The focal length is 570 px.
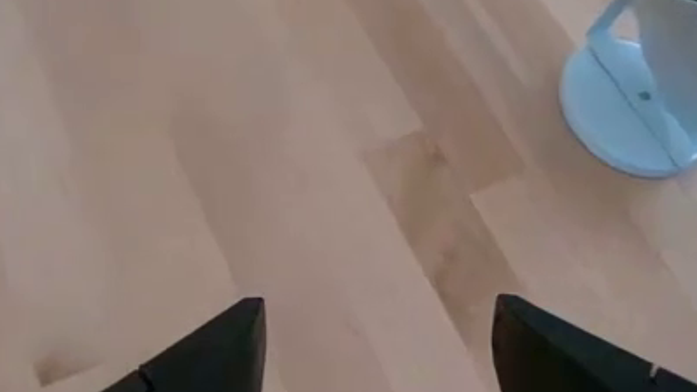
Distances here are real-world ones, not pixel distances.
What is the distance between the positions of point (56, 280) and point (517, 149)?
26.5 cm

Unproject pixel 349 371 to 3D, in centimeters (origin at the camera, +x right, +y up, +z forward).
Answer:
(0.0, -8.4, 26.8)

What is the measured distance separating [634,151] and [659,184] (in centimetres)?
2.8

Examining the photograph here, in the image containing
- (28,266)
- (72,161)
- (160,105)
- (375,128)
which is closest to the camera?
(28,266)

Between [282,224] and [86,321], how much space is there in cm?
10.4

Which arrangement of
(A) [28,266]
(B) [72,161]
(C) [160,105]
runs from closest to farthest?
(A) [28,266], (B) [72,161], (C) [160,105]

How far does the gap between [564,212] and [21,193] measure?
294 millimetres

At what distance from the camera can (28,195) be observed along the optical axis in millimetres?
271

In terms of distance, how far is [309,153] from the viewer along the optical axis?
318 mm

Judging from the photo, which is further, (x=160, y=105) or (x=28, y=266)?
(x=160, y=105)

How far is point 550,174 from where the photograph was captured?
1.148 ft

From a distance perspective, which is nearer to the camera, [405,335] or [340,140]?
[405,335]

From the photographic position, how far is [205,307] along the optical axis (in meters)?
0.266

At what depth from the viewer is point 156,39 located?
0.330 meters

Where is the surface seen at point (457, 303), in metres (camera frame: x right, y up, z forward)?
(0.057, -0.056, 0.297)

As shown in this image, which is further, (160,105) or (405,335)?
(160,105)

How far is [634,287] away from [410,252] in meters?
0.134

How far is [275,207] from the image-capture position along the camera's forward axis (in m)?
0.298

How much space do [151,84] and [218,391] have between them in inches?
10.73

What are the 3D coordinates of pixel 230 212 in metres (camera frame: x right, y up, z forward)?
(-0.061, -0.009, 0.291)

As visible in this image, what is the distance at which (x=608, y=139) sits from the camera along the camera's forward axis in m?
0.362

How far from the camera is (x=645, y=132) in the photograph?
0.368 meters

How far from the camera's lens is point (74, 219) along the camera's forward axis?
27.1 centimetres
